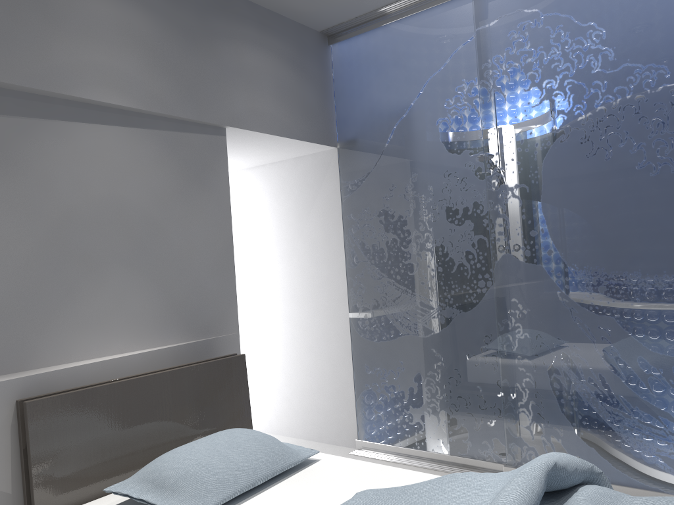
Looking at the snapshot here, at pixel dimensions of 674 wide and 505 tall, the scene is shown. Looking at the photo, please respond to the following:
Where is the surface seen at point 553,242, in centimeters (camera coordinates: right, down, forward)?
(110, -5, 297)

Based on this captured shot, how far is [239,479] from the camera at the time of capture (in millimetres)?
2053

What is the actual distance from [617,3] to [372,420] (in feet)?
8.83

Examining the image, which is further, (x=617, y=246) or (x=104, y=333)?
(x=617, y=246)

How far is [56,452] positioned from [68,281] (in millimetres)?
685

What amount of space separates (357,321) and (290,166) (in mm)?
1215

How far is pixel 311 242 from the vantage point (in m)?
4.05

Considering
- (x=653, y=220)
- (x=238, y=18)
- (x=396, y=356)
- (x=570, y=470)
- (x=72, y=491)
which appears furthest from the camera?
(x=396, y=356)

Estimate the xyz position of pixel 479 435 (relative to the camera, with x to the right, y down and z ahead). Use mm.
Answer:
(800, 1029, 3277)

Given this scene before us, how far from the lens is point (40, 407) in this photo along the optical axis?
6.82 ft

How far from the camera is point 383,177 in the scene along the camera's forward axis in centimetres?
363

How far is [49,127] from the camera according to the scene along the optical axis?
2.39m

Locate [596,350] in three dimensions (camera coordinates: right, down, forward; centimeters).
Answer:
(127, 48, 285)

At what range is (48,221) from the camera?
2.36 metres

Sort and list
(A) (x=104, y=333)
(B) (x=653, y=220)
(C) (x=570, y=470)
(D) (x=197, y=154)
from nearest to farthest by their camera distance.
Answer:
(C) (x=570, y=470), (A) (x=104, y=333), (B) (x=653, y=220), (D) (x=197, y=154)

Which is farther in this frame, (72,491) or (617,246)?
(617,246)

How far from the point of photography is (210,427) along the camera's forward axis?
263 cm

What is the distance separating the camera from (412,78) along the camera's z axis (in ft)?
11.4

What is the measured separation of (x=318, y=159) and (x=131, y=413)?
2198 mm

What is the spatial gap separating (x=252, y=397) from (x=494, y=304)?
7.01 ft

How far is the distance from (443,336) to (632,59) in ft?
5.65

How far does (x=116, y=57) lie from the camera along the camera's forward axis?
2591 mm

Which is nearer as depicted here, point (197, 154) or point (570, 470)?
point (570, 470)
